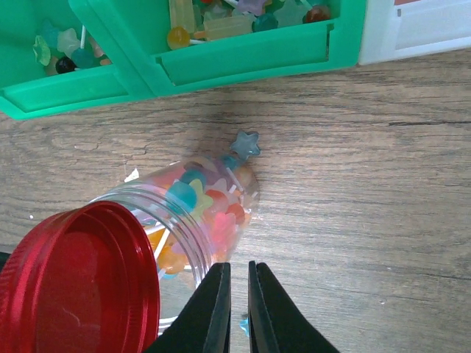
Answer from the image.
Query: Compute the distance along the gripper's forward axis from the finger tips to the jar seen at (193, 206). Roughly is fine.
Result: 4 centimeters.
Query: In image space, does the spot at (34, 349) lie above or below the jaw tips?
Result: Below.
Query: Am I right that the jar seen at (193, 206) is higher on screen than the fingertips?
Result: Yes.
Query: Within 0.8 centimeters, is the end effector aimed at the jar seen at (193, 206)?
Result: No.
